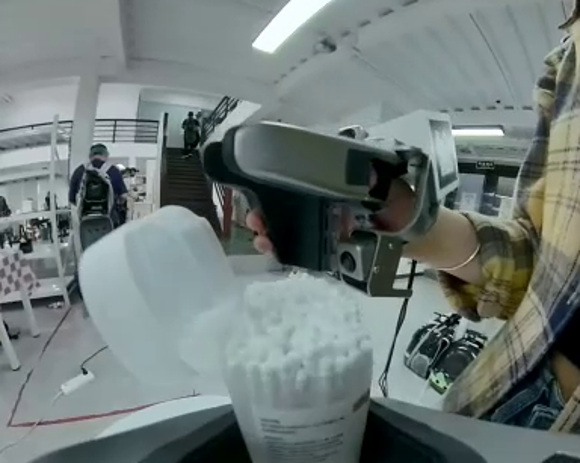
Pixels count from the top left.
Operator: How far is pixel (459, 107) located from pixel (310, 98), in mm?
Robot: 2157 millimetres or so.
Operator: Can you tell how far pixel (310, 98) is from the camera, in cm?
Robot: Roughly 346.5 centimetres.
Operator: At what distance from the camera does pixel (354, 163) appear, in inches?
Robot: Close to 5.0 inches.
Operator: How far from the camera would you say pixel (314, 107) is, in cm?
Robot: 375.9 centimetres, roughly.
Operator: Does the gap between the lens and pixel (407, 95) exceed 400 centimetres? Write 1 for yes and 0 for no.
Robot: 0
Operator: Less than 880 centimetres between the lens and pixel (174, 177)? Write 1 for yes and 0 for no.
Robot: 1
